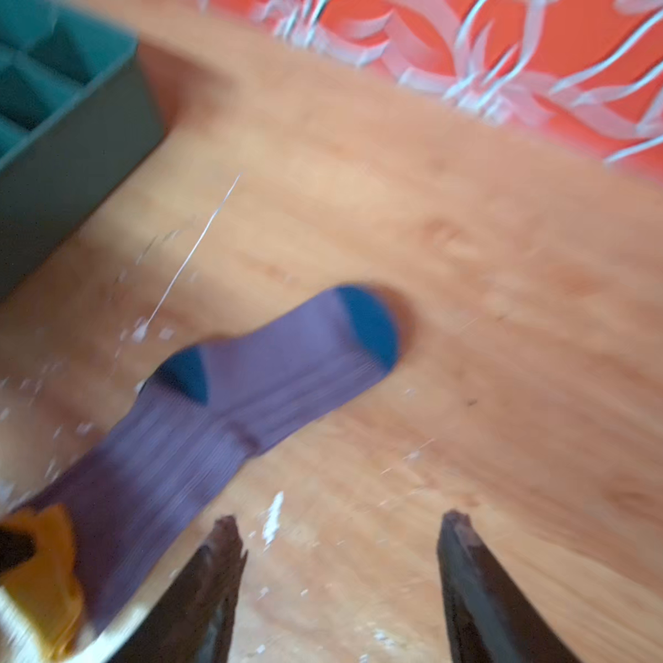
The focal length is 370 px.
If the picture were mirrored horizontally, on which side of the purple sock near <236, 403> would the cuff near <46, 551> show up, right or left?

right

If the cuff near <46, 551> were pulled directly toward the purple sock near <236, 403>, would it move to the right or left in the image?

right

